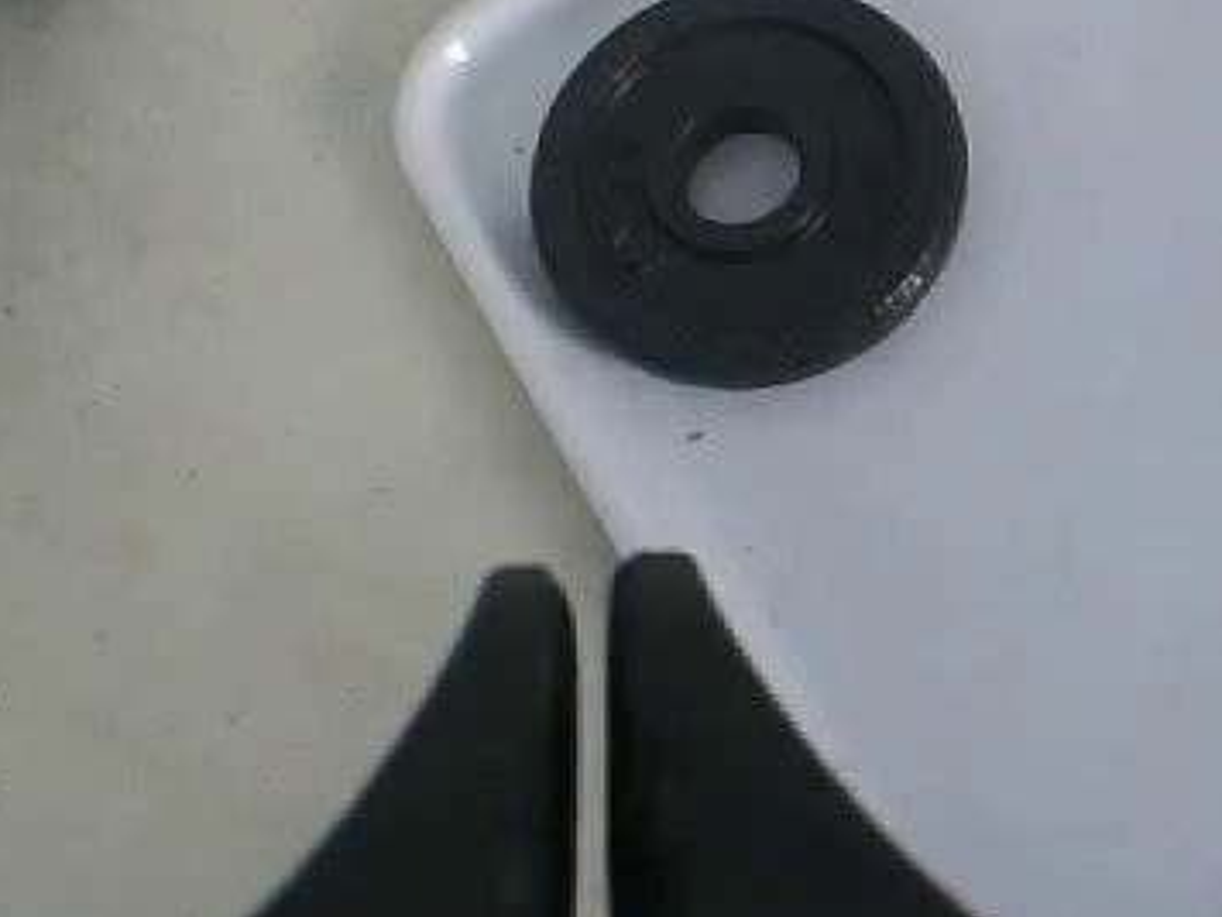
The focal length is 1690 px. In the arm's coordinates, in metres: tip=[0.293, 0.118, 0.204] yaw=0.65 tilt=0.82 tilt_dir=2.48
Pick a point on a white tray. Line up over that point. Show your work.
White tray: pixel (1216, 582)
Spot straight below the gripper: (854, 882)
Gap right in the picture ≈ 0.067 m
Gap up in the picture ≈ 0.051 m
Picture right, in the arm's axes = (cos(yaw), sin(yaw)) = (cos(0.65), sin(0.65)) = (0.796, 0.605)
Picture up, in the arm's axes = (-sin(yaw), cos(yaw)) = (-0.605, 0.796)
Move = gap right × picture right + gap up × picture up = 0.067 × (0.796, 0.605) + 0.051 × (-0.605, 0.796) = (0.022, 0.081) m
New position = tip + move = (0.293, 0.118) + (0.022, 0.081) = (0.315, 0.199) m
Distance to move = √(0.022² + 0.081²) = 0.084 m
Lined up to begin with (within 0.02 m)? 0.084 ≥ 0.02, so no
